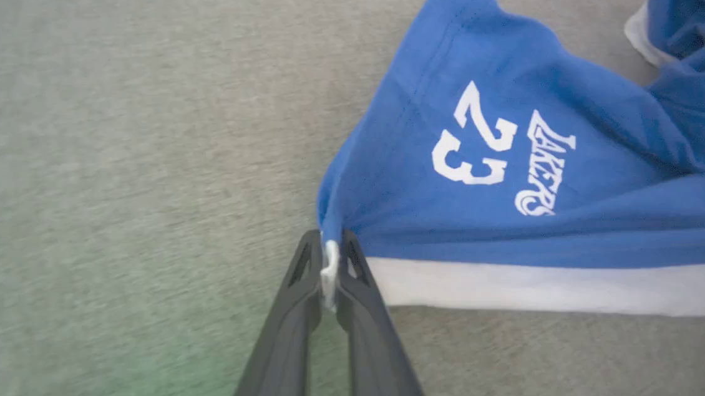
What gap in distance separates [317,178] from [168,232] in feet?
0.176

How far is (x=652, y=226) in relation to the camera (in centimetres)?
11.8

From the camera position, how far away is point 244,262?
0.100m

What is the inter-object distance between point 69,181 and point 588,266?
189mm

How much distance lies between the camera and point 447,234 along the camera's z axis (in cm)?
10.7

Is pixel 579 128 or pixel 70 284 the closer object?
pixel 70 284

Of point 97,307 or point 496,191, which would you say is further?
point 496,191

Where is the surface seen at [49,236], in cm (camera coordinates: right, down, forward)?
(-9.7, 1.2, 9.1)

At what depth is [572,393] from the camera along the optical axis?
11.0 centimetres

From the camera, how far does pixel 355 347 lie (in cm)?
6.5

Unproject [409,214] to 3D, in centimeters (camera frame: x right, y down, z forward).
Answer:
(1.9, 0.6, 10.6)

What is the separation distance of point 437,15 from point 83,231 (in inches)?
6.08

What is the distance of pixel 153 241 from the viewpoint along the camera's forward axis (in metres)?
0.097

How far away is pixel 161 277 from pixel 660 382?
192 mm

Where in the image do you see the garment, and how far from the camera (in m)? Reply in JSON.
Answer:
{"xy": [503, 165], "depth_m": 0.122}

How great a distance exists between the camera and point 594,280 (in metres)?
0.117

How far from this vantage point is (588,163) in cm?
12.9
